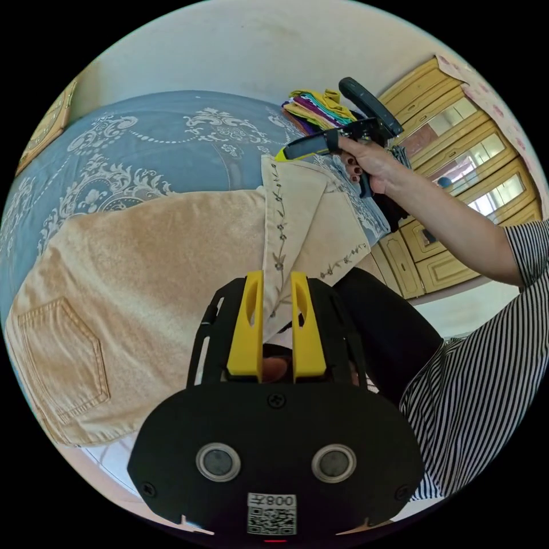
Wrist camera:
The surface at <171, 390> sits 14 cm from the camera.
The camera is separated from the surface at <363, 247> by 45 cm.
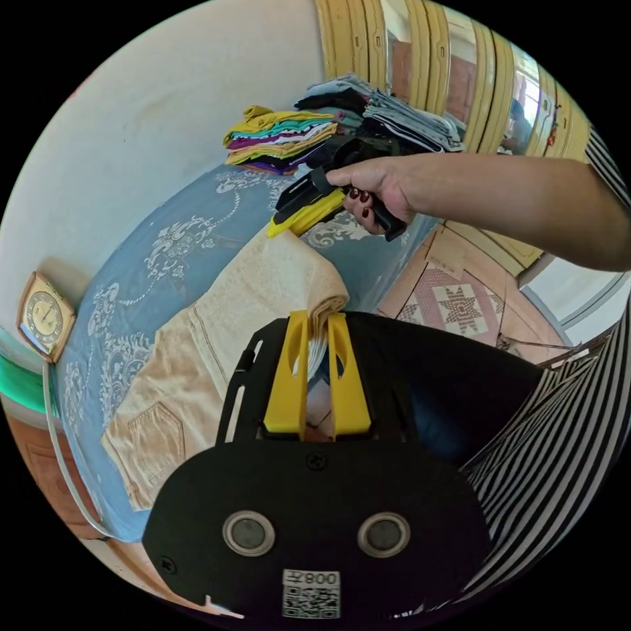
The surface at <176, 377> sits 31 cm from the camera.
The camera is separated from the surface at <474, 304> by 97 cm.
